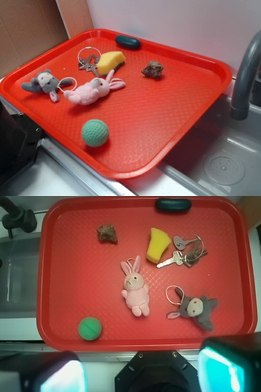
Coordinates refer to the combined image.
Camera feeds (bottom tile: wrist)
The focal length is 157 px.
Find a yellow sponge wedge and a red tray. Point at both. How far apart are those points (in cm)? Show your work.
Yellow sponge wedge: pixel (158, 245), depth ≈ 27.8 cm
Red tray: pixel (141, 343), depth ≈ 27.2 cm
Offset in the image plane ≈ 17.7 cm
Depth offset = 27.8 - 27.2 = 0.6 cm
Total distance = sqrt(offset in the image plane^2 + depth offset^2) = sqrt(17.7^2 + 0.6^2) = 17.7 cm
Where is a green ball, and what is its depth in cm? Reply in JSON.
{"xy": [89, 328], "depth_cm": 26.1}
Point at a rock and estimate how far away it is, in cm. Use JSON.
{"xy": [107, 232], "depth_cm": 28.2}
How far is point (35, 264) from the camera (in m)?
0.306
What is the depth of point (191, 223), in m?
0.304
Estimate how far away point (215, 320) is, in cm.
28.5
